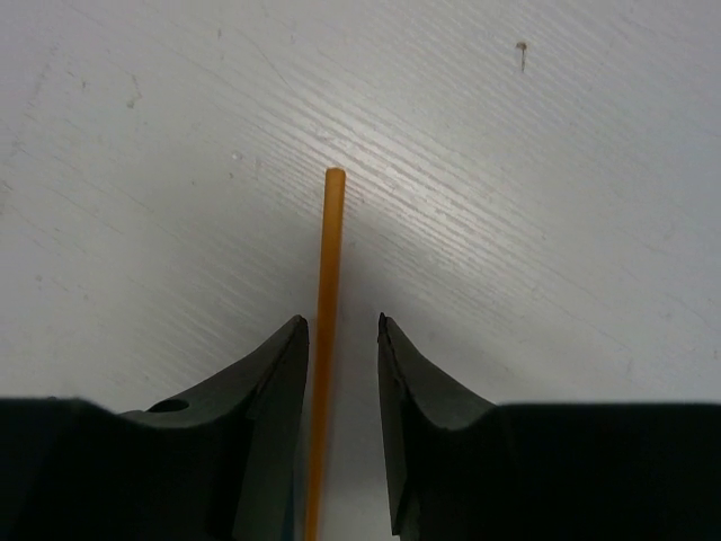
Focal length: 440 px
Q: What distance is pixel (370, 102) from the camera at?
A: Looks like 6.2 in.
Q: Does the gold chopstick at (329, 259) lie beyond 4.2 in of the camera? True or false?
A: true
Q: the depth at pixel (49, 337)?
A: It's roughly 6.5 in from the lens.
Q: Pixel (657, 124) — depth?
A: Pixel (657, 124) sits about 6.2 in away.
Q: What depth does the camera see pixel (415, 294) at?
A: 6.5 in, roughly.
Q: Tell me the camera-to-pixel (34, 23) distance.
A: Maybe 6.0 in.
